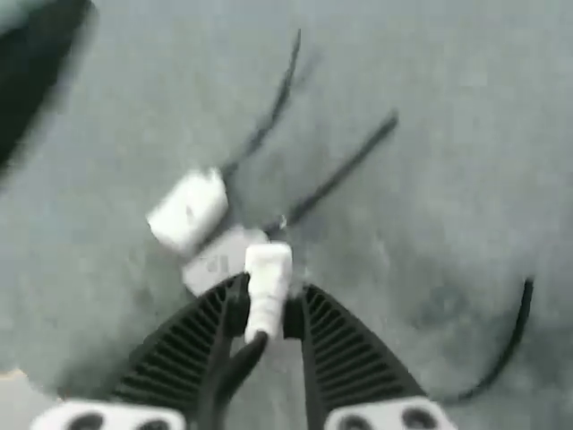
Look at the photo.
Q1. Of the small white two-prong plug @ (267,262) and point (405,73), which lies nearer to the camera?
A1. The small white two-prong plug @ (267,262).

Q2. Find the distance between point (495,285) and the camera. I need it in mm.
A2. 248 millimeters.

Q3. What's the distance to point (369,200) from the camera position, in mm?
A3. 273 millimeters.

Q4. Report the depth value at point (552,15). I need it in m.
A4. 0.313 meters.

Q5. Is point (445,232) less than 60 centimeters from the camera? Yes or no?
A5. Yes.

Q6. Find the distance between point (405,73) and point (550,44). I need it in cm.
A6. 11.1 centimeters.

